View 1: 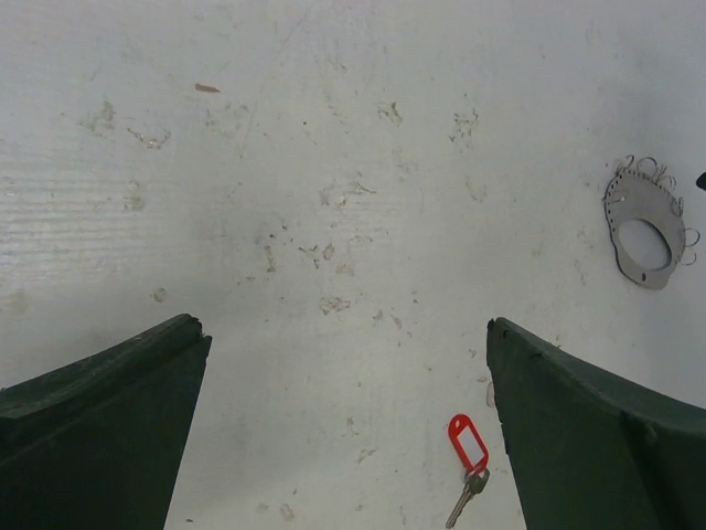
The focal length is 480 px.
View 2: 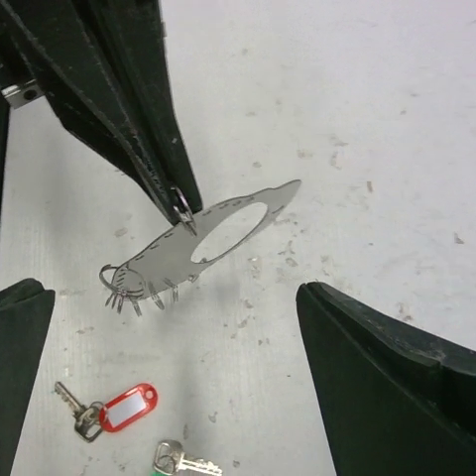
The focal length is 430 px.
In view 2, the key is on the left.
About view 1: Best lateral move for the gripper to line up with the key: right.
